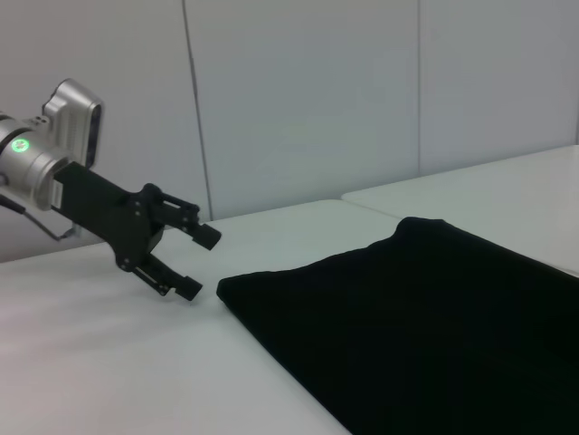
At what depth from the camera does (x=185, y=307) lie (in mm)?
497

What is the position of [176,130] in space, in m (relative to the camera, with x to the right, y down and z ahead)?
(-0.166, -0.122, 0.768)

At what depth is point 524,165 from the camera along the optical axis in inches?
39.41

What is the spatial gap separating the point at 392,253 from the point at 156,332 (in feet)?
0.832

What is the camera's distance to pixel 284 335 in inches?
16.30

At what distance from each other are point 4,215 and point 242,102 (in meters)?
0.354

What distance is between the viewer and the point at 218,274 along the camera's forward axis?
0.574m

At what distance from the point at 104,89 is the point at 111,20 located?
0.085m

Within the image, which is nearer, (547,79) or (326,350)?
(326,350)

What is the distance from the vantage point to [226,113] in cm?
79.5

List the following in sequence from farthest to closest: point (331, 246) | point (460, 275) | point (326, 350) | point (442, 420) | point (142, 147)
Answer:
point (142, 147) → point (331, 246) → point (460, 275) → point (326, 350) → point (442, 420)

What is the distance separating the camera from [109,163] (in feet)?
2.416

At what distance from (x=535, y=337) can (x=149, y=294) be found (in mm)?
343

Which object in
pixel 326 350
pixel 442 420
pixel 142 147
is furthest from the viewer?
pixel 142 147

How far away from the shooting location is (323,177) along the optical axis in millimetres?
896

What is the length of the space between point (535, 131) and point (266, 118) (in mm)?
581

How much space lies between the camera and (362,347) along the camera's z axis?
1.289 ft

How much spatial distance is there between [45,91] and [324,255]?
1.310ft

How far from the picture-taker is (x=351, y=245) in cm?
63.4

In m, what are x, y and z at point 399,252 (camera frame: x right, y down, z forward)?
(0.110, 0.036, 0.577)

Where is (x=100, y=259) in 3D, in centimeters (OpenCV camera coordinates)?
(-23.0, 4.8, 65.1)

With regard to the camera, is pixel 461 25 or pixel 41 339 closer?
pixel 41 339

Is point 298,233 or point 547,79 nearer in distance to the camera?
point 298,233
